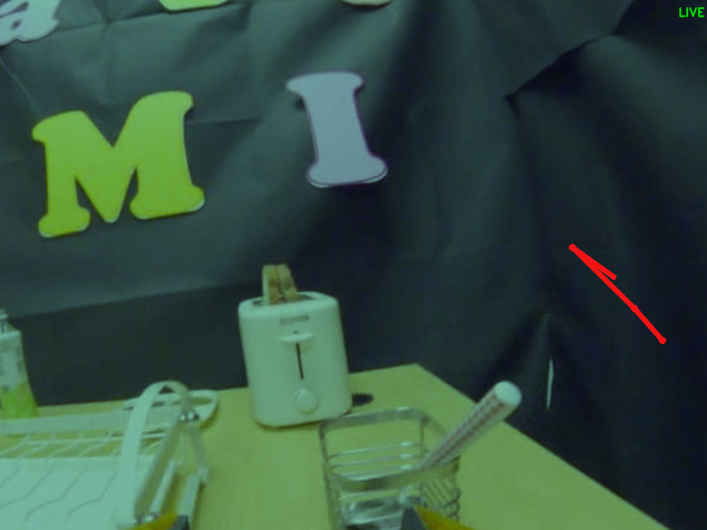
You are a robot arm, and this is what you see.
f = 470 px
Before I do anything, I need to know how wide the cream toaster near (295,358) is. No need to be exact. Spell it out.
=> Twelve centimetres
